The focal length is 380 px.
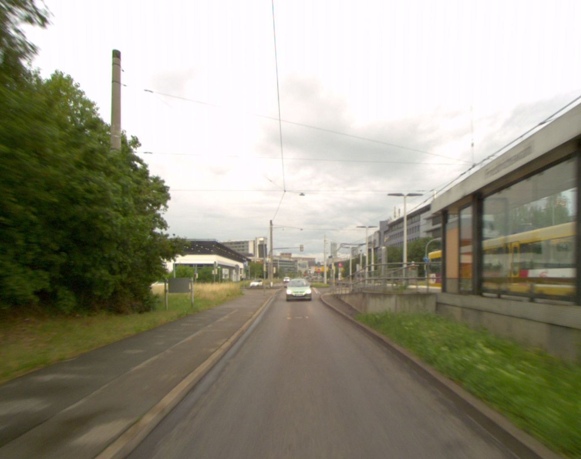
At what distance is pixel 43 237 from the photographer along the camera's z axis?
8478 millimetres

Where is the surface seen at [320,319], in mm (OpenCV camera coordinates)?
(1219, 3557, 14604)

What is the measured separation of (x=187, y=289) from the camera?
1634 centimetres

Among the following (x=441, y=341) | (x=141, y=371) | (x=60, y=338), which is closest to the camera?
(x=141, y=371)

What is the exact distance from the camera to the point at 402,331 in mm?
8525

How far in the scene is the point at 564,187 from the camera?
7.27 meters

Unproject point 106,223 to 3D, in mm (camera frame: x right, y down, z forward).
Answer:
(-4336, -89, 9538)

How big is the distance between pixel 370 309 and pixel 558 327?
696 cm

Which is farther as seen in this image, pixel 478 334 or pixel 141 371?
pixel 478 334

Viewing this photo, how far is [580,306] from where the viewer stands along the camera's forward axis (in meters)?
4.85

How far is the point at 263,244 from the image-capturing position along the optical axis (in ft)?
116

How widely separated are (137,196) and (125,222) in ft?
10.2

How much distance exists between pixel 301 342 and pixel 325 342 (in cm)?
63

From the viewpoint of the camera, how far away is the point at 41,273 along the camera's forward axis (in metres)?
9.18

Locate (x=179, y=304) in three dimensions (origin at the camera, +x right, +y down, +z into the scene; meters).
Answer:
(-5.51, 3.83, 19.34)

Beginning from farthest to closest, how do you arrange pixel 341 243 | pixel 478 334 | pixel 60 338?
1. pixel 341 243
2. pixel 60 338
3. pixel 478 334

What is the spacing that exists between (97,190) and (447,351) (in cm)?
764

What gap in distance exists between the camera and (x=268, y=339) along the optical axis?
1025 cm

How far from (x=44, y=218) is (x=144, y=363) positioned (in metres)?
3.75

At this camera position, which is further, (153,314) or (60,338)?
(153,314)

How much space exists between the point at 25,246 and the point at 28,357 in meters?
2.13

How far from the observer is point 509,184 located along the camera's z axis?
7.14 metres
